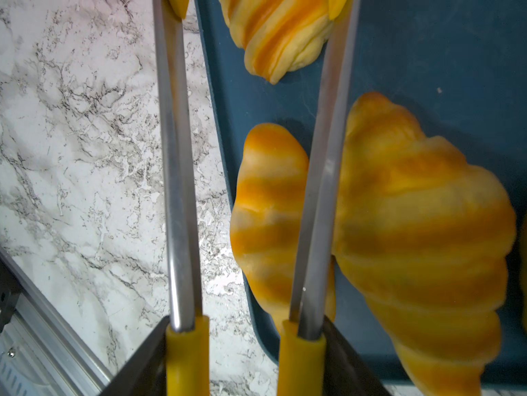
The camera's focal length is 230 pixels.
Q1. Pick the item nearer the photo's left edge: the big croissant at <422, 249> or the small croissant at <266, 214>?
A1. the small croissant

Q2. If this image were shown on a transparent display and viewed from its front, is the small croissant at <266, 214> to the left or right of the big croissant at <422, 249>?
A2. left

